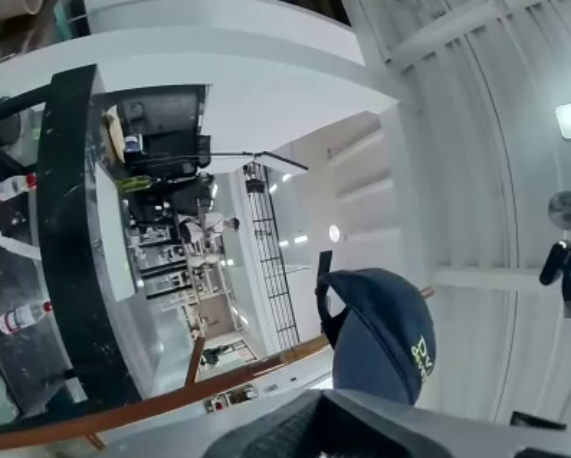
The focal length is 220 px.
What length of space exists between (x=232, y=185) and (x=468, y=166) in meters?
6.069

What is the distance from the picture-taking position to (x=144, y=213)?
6.277 ft

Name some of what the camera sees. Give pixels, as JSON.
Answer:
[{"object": "black table", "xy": [72, 229]}, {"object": "navy cap", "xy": [380, 336]}, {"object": "wooden coat rack pole", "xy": [156, 403]}]

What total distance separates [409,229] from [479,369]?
141.3 cm

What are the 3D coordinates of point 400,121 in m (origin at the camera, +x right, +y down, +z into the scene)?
(0.884, -0.911, 1.591)

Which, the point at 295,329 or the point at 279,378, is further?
the point at 295,329

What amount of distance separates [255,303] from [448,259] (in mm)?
5595

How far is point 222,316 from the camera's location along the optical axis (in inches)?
295.89

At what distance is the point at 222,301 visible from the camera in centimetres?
761.4

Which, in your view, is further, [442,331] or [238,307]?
[238,307]

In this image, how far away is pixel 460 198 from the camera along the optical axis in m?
1.420

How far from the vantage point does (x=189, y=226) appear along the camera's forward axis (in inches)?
132.10

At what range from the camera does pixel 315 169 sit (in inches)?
281.69

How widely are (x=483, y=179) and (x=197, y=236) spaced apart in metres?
3.672

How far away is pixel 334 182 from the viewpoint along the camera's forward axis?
7099mm

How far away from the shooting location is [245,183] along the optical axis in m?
6.758

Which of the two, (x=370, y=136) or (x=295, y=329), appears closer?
(x=370, y=136)

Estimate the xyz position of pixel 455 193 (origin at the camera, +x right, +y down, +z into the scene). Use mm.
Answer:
(1335, -353, 1464)
